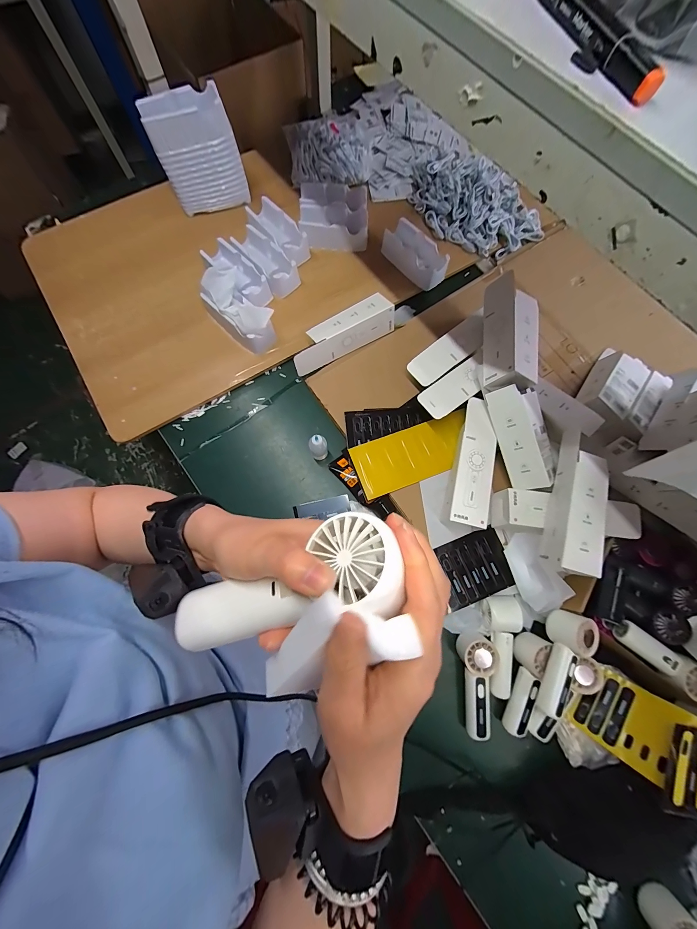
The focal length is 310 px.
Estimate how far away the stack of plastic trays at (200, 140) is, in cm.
69.1
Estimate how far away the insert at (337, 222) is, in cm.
77.2
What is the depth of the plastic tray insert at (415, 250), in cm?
74.8
